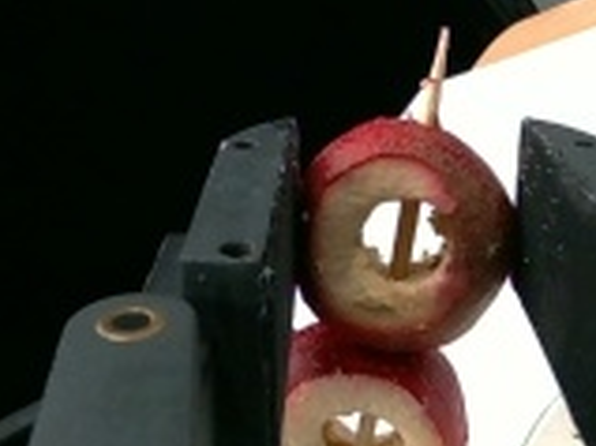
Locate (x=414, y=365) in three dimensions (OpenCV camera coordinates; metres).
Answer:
(0.013, 0.016, 0.094)

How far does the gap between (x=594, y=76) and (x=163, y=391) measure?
0.416 m

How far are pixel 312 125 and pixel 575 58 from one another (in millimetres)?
1112

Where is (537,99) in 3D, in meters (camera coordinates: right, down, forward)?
(0.141, -0.073, 0.466)

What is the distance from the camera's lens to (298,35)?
5.088 feet

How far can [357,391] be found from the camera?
9.3 centimetres

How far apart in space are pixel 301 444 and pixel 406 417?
0.044 ft

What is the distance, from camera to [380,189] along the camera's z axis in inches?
3.31

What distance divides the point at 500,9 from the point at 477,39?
0.284 ft

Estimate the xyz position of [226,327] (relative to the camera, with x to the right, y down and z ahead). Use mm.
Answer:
(-6, 9, 74)

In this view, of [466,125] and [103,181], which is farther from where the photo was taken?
[103,181]

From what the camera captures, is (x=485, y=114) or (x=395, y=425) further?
(x=485, y=114)

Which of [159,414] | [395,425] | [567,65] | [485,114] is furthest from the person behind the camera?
[485,114]

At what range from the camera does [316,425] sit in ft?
0.318

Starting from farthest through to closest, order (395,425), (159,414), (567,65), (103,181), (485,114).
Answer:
1. (103,181)
2. (485,114)
3. (567,65)
4. (395,425)
5. (159,414)

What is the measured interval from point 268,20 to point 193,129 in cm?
26.0

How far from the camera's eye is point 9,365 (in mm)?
1325

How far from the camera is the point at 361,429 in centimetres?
9.8

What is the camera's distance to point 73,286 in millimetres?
1368

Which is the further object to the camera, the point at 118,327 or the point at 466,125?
the point at 466,125

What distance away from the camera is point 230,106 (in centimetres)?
148.9

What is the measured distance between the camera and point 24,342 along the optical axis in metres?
1.336
